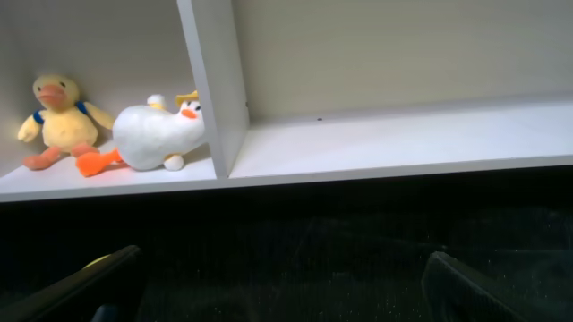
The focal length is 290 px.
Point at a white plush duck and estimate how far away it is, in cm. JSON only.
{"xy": [158, 135], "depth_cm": 32.3}
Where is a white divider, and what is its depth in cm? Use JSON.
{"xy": [208, 21], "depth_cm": 28.9}
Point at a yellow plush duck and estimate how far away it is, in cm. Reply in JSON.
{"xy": [68, 131], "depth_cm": 39.6}
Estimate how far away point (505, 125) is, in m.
0.371
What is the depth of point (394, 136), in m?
0.373
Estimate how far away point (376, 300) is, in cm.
27.1
